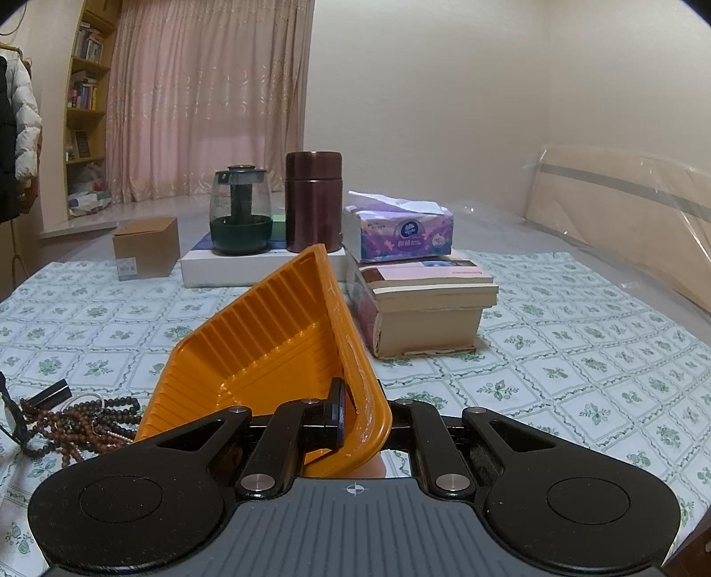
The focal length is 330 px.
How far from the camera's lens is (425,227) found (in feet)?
1.38

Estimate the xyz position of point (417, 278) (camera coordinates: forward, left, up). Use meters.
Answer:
(0.386, -0.073, 0.034)

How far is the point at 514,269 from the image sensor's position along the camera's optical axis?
765 millimetres

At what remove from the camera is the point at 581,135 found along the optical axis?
1184 mm

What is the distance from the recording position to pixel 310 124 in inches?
49.81

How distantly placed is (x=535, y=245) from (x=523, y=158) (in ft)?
2.41

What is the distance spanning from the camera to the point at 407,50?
1173mm

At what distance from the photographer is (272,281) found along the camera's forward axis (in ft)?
1.04

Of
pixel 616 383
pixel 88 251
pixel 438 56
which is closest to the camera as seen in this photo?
pixel 616 383

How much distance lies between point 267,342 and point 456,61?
1605 millimetres

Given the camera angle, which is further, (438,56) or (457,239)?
(438,56)

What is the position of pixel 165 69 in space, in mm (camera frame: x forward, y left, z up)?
(1498, 1247, 1560)

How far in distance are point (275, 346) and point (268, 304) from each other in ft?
0.15

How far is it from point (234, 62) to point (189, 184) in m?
0.88

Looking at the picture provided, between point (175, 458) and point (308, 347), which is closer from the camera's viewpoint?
point (175, 458)

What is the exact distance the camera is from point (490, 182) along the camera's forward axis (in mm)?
1510

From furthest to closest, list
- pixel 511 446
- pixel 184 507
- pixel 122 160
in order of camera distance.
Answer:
pixel 122 160, pixel 511 446, pixel 184 507

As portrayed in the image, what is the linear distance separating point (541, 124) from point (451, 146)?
0.60m

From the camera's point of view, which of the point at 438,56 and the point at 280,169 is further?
the point at 280,169

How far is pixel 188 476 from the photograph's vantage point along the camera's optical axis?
54 mm

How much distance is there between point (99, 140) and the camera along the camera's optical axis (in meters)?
1.60

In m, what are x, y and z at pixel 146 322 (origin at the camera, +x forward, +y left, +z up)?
(0.446, 0.325, -0.024)

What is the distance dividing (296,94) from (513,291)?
71.20 inches
